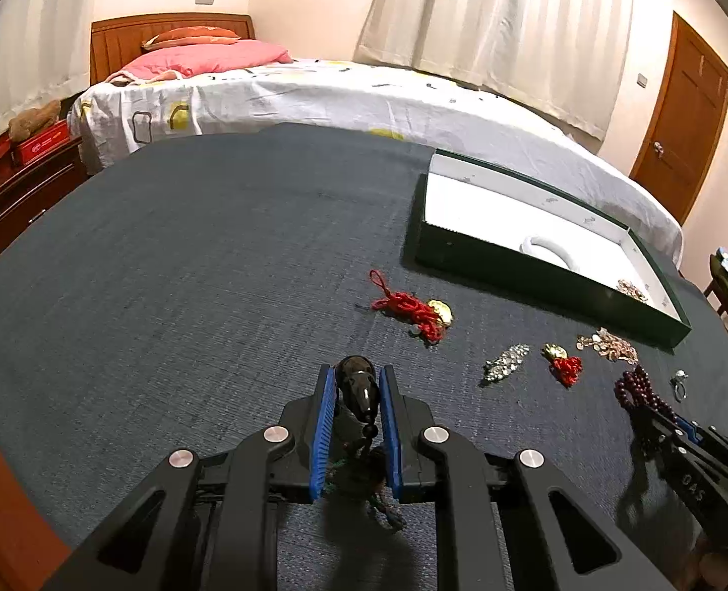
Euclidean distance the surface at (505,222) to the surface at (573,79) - 75.1 inches.
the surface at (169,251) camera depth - 8.3 inches.
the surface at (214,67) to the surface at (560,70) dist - 73.3 inches.
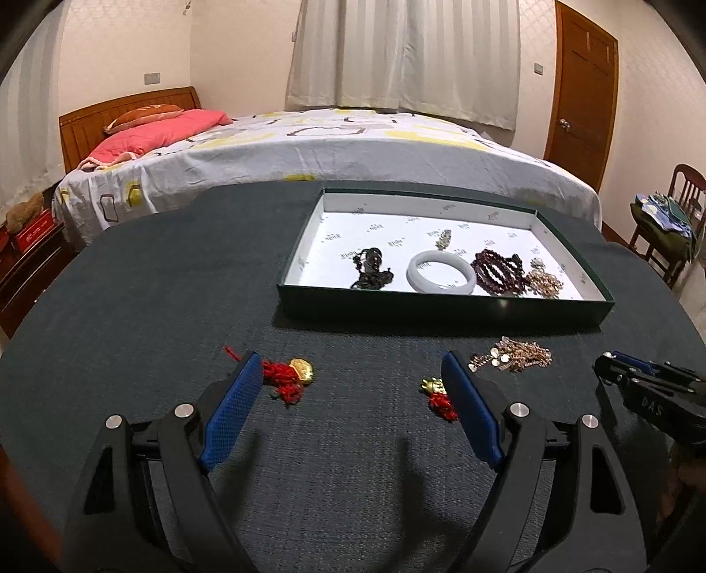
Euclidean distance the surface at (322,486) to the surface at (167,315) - 7.9 inches.
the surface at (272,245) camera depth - 12.0 inches.
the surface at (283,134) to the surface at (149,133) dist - 30.2 inches.
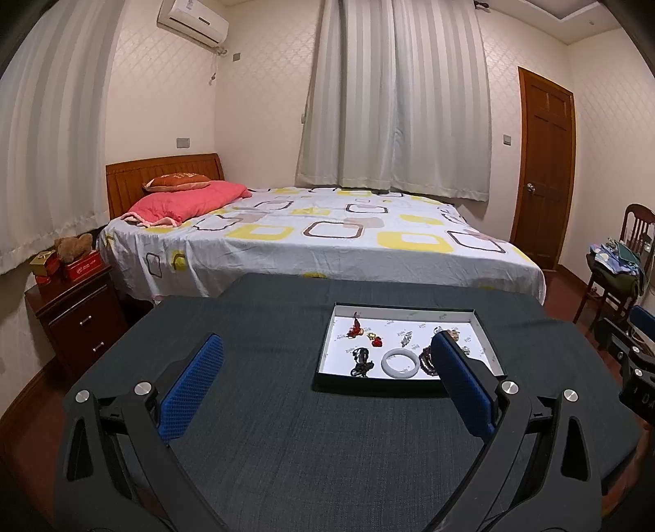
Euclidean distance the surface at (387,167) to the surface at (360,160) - 9.0 inches.
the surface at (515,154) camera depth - 66.8 inches.
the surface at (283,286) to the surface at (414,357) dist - 16.6 inches.
